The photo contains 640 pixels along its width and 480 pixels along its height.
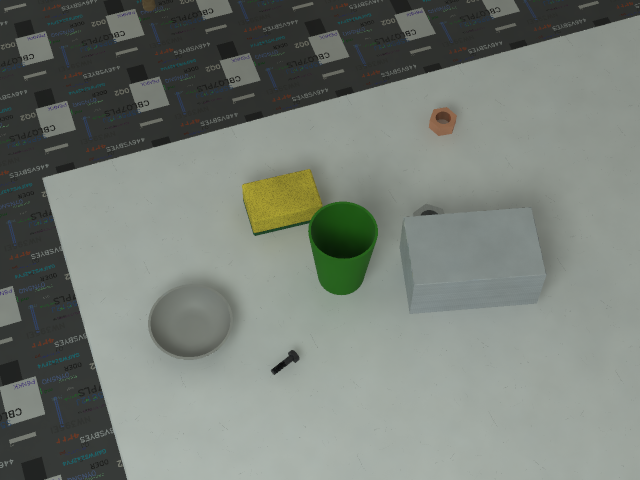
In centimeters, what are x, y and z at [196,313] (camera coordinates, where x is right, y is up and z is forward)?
(-14.9, -8.9, 150.8)

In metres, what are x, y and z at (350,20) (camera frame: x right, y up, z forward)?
(0.068, 0.493, 2.811)

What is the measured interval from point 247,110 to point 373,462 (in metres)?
1.385

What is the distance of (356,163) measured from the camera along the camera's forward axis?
1.629 metres

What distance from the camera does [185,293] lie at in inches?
59.25

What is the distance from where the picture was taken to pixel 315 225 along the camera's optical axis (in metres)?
1.473

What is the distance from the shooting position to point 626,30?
1.750 metres

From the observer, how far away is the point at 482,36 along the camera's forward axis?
2.790m

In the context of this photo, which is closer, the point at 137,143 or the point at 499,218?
the point at 499,218

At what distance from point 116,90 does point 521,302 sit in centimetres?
142.5

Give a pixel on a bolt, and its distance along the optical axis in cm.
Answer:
(286, 361), 146.8 cm

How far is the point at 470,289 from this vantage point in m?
1.475

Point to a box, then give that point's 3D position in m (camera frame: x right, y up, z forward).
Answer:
(471, 260), at (0.178, -0.024, 1.470)

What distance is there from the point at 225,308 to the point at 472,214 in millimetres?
317

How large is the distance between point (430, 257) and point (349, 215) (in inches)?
4.26

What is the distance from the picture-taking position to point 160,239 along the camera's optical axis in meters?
1.566

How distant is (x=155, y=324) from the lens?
148.4 cm

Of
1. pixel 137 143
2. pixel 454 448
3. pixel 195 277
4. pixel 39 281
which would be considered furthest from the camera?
pixel 137 143
